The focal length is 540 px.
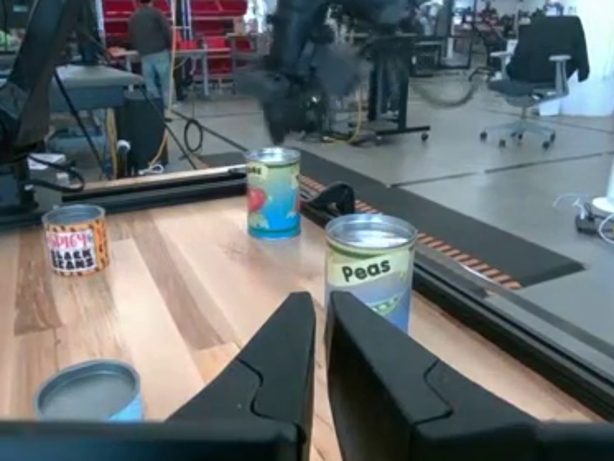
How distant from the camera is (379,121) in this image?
485.5 centimetres

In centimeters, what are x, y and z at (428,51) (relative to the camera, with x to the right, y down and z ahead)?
(110.2, -162.8, 491.2)

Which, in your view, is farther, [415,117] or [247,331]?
[415,117]

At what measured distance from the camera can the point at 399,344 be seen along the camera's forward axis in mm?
81

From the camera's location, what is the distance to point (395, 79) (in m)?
4.707

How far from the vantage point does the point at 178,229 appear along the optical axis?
67.7 centimetres

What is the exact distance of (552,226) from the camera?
2.962 metres

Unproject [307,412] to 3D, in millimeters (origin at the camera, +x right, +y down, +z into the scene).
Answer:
(0, 21, 63)

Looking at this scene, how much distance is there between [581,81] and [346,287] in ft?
16.180

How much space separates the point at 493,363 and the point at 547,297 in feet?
6.634

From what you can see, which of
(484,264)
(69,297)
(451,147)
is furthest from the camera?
(451,147)

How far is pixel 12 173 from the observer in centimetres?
66.3

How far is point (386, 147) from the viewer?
4658 mm

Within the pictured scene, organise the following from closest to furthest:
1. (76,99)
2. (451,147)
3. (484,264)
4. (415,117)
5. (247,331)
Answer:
1. (247,331)
2. (76,99)
3. (484,264)
4. (451,147)
5. (415,117)

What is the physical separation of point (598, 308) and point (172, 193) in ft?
6.453

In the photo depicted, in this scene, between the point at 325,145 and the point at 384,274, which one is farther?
the point at 325,145

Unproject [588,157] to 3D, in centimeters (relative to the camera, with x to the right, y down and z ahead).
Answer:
(220.5, -57.8, 431.3)

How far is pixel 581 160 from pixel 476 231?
1869mm

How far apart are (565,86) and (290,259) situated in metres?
4.614

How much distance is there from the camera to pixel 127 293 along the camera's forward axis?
519 millimetres

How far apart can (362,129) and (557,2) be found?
6.422 feet

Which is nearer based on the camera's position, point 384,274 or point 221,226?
point 384,274

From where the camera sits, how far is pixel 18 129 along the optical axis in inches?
24.55
